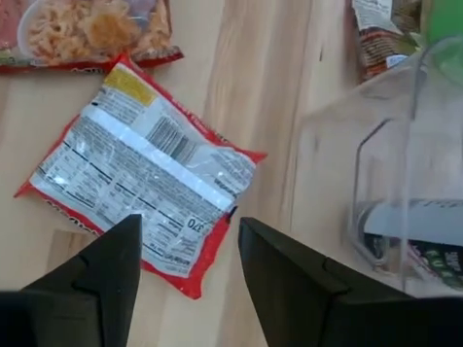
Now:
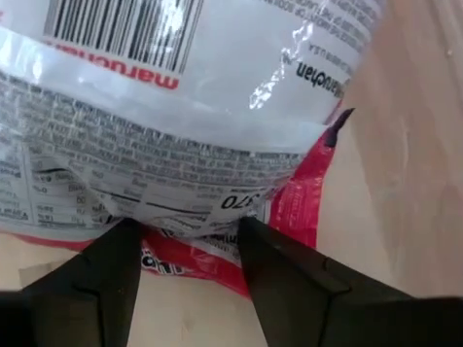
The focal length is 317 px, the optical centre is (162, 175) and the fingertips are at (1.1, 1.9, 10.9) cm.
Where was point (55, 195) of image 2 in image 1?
[116, 200]
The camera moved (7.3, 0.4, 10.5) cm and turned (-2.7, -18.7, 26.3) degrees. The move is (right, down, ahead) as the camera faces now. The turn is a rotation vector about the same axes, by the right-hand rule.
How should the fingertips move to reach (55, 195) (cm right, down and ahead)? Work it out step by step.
In image 1: (116, 200)
Lens distortion: small
With the camera's turn undone = (116, 200) rotated by (2.7, 18.7, -26.3) degrees = (229, 180)
Parallax in x = 229 - 55 = 174 px
Pixels from centre = 229 - 162 = 67 px
Depth = (focal length · move right - pixels from centre · move ahead) / parallax = (317 · 7.3 - 67 · 10.5) / 174 = (2314.1 - 703.5) / 174 = 1610.6 / 174 = 9.3 cm
Right of the camera = (x - centre x) · depth / focal length = (55 - 162) · 9.3 / 317 = -3.1 cm
Down from the camera = (y - centre y) · depth / focal length = (195 - 175) · 9.3 / 317 = 0.6 cm
Offset = (right, down, depth) - fingertips = (-3.1, 0.6, 9.3) - (1.1, 1.9, 10.9) = (-4.2, -1.3, -1.6) cm
If I closed now, would that point be between the fingertips? maybe
